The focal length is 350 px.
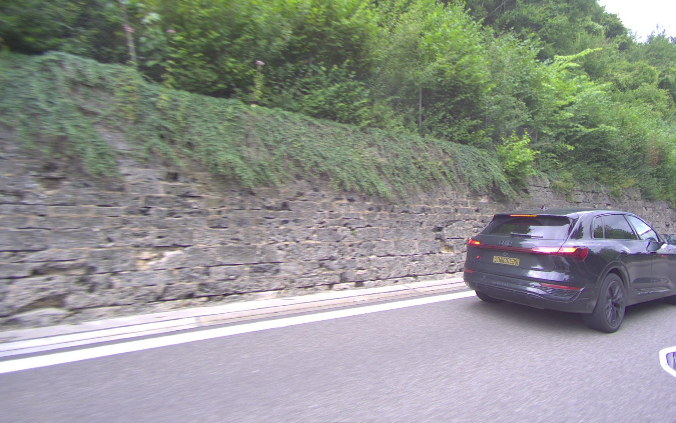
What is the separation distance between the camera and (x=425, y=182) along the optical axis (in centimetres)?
818

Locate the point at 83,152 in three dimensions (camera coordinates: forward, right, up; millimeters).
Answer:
(4711, -3492, 809)

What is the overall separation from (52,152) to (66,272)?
60.8 inches

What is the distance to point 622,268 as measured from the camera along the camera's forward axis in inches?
190

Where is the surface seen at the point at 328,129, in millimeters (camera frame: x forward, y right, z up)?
(6997, -242, 1636)

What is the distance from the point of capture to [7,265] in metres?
4.14

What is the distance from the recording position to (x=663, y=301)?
5.59 m

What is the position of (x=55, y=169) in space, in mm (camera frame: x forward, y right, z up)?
(4596, -3781, 563)

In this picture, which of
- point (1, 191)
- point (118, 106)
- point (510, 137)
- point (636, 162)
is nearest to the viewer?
point (1, 191)

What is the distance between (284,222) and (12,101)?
3948 mm

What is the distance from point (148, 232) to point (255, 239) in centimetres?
155

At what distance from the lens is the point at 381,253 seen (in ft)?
23.1

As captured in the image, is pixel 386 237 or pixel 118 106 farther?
pixel 386 237

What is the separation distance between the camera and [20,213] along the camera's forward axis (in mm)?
4310

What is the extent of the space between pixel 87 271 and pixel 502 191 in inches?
366

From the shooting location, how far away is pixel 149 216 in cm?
504

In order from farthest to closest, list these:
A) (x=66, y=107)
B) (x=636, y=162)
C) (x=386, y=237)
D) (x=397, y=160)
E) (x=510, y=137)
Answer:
(x=636, y=162) → (x=510, y=137) → (x=397, y=160) → (x=386, y=237) → (x=66, y=107)

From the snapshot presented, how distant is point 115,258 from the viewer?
15.5 feet

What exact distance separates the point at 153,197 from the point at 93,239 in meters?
0.92

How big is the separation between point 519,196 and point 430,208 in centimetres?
372

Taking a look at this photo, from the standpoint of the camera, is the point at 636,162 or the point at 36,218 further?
the point at 636,162

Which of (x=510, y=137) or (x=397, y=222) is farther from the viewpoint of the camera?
(x=510, y=137)

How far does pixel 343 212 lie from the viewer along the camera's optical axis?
22.2ft
